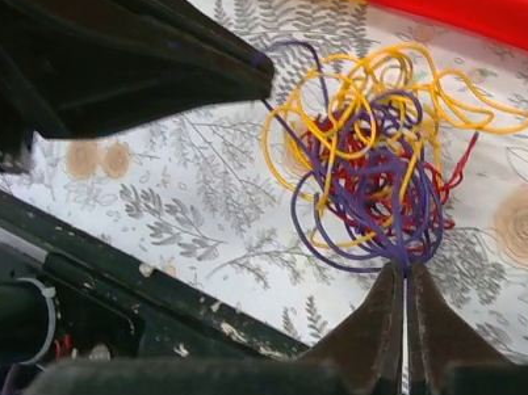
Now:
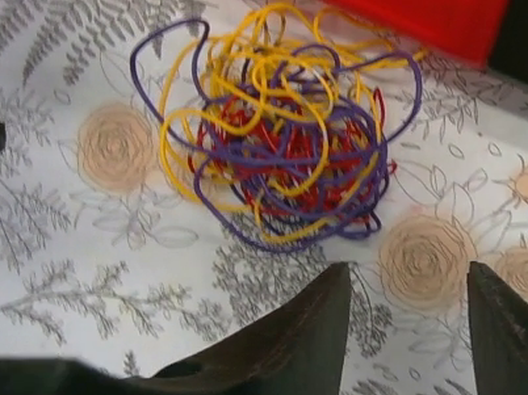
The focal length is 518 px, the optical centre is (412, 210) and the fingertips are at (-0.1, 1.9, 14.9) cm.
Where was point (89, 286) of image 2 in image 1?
[286, 247]
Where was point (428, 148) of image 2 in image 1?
out of view
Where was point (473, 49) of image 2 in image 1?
out of view
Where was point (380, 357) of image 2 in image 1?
[494, 305]
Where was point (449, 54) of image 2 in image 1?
out of view
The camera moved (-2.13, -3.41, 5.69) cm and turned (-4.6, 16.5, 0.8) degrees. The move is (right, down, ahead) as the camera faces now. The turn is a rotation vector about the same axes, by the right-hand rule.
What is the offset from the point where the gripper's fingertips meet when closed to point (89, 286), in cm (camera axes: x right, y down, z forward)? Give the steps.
In image 1: (286, 247)
Lens distortion: small
Corrected for the turn = (286, 247) rotated by (4.6, -16.5, -0.8) degrees = (112, 210)
Shift in y = 210 - 286 = -76 px
Pixels from centre = 210 - 210 = 0 px
Depth = (focal length * move down - pixels from centre * move ahead) / shift = (518 * (-3.41) - 0 * 5.69) / (-76) = (-1766.38 - 0) / (-76) = -1766.38 / (-76) = 23.2 cm
Right of the camera ~ -14.6 cm
Down from the camera ~ 3.5 cm
From the fingertips = (right, down, depth) - fingertips = (-14.6, 3.5, 23.2) - (-0.1, 1.9, 14.9) = (-14.5, 1.6, 8.3) cm
If I closed now, would that point be between the fingertips? no
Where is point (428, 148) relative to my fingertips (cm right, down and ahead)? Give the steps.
In image 1: out of view, so can't triangulate
Depth ~ 21.2 cm
Right of the camera = (x - centre x) * depth / focal length = (428 - 412) * 21.2 / 518 = 0.7 cm
Down from the camera = (y - centre y) * depth / focal length = (148 - 210) * 21.2 / 518 = -2.5 cm
From the fingertips = (right, down, depth) - fingertips = (0.7, -2.5, 21.2) - (-0.1, 1.9, 14.9) = (0.8, -4.4, 6.3) cm
If I closed now, would that point be between the fingertips? no
